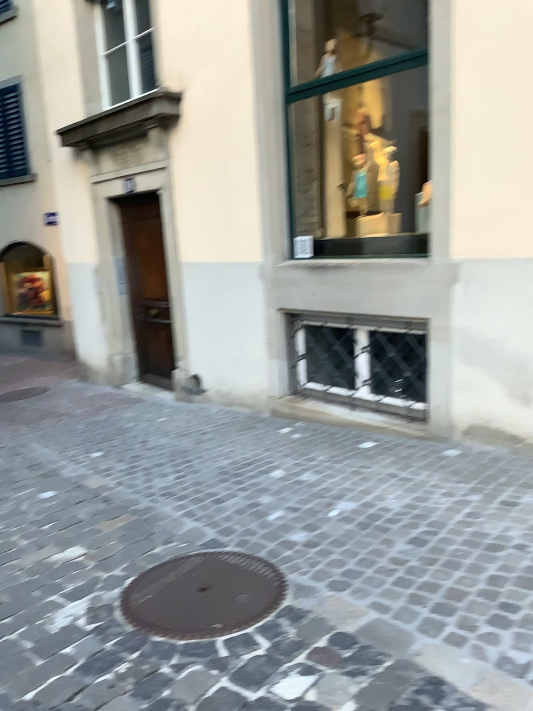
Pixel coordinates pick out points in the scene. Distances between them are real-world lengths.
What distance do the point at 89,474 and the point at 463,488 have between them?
2601 millimetres

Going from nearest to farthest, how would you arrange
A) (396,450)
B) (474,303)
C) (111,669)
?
1. (111,669)
2. (474,303)
3. (396,450)

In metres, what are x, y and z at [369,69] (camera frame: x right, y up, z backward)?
(0.75, 2.02, -4.28)

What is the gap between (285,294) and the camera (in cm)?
498

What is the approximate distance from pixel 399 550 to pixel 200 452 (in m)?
2.15

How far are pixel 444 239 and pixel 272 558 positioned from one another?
2273mm

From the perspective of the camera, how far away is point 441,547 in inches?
109

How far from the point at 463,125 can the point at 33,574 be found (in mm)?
3495

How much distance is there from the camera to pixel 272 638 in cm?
223

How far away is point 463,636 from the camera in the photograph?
214 cm

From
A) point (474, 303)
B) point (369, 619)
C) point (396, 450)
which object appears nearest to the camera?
point (369, 619)

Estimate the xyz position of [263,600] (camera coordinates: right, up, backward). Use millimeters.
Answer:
(-7, -1075, -2521)

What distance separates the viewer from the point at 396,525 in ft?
9.96

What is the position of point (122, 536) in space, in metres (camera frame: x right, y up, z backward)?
(-0.78, -1.03, -3.24)

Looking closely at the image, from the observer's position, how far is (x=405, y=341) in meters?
4.30

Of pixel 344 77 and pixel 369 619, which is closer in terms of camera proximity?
pixel 369 619

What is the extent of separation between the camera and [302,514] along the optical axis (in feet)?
10.9

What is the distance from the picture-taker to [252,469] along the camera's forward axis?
4117 millimetres

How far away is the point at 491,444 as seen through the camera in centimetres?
390

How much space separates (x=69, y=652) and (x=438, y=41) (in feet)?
12.5

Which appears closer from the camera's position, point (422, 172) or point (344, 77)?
point (422, 172)

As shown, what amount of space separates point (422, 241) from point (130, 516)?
261 centimetres
